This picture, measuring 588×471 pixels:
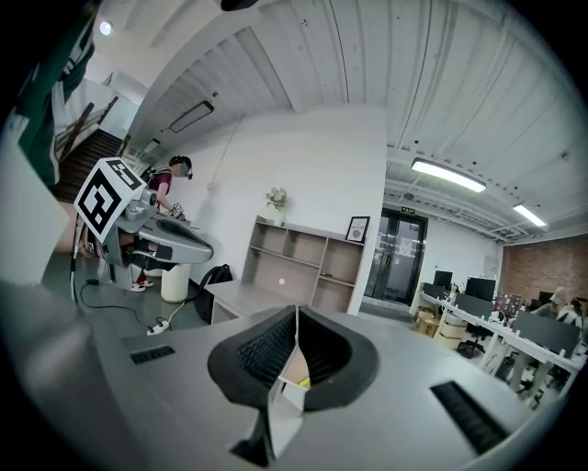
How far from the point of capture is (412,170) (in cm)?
190.4

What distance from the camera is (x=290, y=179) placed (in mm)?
1268

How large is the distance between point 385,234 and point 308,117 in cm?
324.5

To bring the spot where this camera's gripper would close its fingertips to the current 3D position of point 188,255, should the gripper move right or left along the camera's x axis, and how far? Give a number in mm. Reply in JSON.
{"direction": "left", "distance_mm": 140}

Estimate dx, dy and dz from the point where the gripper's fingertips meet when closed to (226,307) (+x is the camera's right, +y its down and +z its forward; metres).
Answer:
(-0.455, 0.420, 0.683)

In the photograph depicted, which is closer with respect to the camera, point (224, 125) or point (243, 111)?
point (243, 111)

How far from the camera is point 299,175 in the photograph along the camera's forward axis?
4.091 ft

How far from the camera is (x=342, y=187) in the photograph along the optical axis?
1104mm

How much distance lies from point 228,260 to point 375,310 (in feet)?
11.306

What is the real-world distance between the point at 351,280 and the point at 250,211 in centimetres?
112.9

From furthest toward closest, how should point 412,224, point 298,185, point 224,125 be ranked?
point 412,224, point 224,125, point 298,185

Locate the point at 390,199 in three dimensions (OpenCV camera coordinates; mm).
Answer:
(2273, -886, 2968)

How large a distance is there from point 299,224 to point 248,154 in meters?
1.151

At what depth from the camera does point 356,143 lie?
43.98 inches

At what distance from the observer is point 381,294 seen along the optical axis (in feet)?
10.281

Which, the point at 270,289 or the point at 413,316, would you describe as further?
the point at 413,316

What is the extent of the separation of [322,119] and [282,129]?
476mm

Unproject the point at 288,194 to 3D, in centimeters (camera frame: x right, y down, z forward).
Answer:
(-8.4, -37.8, 125.3)

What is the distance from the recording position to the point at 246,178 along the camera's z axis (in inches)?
57.18

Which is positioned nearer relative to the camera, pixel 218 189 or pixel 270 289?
pixel 270 289

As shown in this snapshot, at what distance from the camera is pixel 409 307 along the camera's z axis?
277.2 cm

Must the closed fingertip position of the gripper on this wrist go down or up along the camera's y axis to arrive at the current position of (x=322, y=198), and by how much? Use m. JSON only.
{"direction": "up", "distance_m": 0.369}

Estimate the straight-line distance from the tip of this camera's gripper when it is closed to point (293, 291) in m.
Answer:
1.088

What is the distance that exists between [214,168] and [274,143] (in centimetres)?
96.9

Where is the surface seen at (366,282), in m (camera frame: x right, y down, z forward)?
(0.517, 0.356, 0.947)

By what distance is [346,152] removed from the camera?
1.133 metres

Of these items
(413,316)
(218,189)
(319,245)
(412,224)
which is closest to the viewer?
(319,245)
